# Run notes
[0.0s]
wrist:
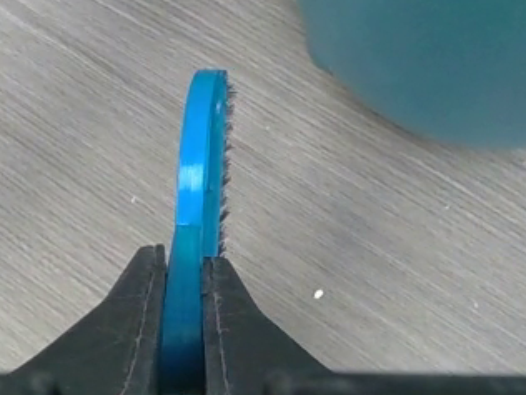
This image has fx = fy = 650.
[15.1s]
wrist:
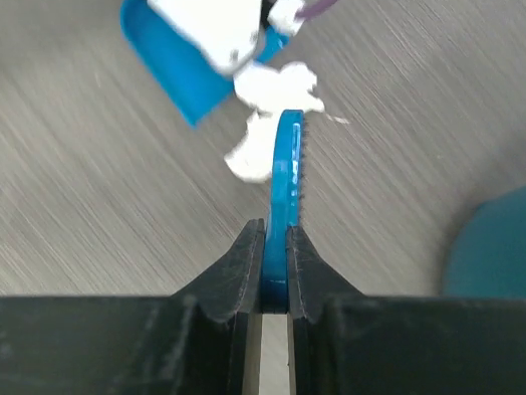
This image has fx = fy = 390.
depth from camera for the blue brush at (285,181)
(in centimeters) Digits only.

15.8

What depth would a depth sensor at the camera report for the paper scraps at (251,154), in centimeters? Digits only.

35.5

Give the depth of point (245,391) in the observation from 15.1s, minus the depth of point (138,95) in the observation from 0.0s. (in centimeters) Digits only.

-29.6

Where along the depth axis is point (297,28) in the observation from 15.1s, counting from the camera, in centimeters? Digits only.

25.7

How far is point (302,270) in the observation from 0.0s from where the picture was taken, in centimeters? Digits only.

35.6

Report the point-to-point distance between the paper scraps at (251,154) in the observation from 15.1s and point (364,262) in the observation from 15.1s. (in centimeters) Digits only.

14.3

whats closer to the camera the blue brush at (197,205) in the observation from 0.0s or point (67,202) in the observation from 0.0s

blue brush at (197,205) in the observation from 0.0s

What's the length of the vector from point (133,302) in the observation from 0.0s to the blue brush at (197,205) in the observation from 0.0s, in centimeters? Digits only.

4.5

